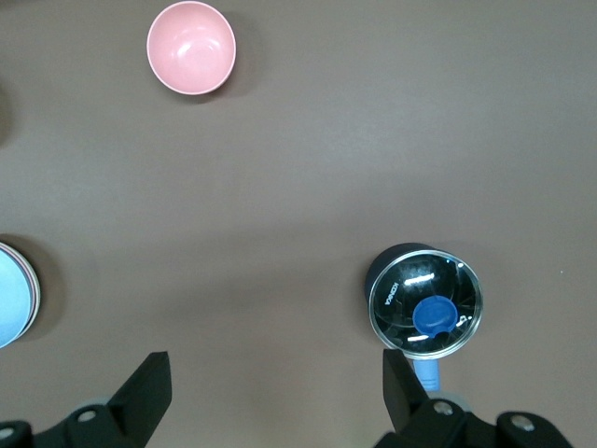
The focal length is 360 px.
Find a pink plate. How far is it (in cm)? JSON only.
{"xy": [191, 44], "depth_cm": 57.8}
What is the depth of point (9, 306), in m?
0.631
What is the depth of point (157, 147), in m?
0.613
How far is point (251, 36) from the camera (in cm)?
58.2
